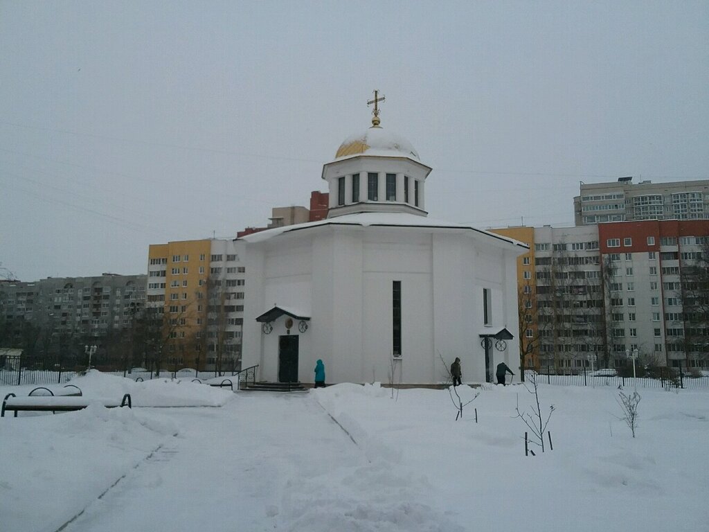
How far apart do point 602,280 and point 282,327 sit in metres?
41.3

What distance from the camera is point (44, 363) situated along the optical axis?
33625 millimetres

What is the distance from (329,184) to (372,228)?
647 cm

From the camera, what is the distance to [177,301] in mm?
69500

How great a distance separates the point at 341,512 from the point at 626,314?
5938cm

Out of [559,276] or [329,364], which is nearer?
[329,364]

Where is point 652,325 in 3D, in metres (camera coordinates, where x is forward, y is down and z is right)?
(57.00, 5.72, 28.78)

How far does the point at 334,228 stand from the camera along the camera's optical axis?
24734mm

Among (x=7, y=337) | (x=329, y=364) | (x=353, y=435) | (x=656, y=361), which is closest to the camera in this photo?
(x=353, y=435)

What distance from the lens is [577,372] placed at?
5309 cm

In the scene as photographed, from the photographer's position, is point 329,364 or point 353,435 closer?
point 353,435

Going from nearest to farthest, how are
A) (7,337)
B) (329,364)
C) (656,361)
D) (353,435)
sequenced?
(353,435) < (329,364) < (656,361) < (7,337)

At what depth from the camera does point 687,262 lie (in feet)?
188

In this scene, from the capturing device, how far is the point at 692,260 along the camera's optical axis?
5716 cm

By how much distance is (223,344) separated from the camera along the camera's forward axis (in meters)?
65.4

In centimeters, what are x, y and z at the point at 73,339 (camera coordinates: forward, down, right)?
(7862, 982, -3739)

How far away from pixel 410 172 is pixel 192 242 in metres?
46.1

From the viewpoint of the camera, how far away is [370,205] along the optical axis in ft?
94.4

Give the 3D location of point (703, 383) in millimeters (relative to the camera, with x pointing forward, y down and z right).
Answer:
(33156, 6591, 19618)

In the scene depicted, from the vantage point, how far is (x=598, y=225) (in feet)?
198

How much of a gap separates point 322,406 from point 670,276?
52.2m

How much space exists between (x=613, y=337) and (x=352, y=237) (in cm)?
4010

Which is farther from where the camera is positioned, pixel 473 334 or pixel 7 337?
pixel 7 337
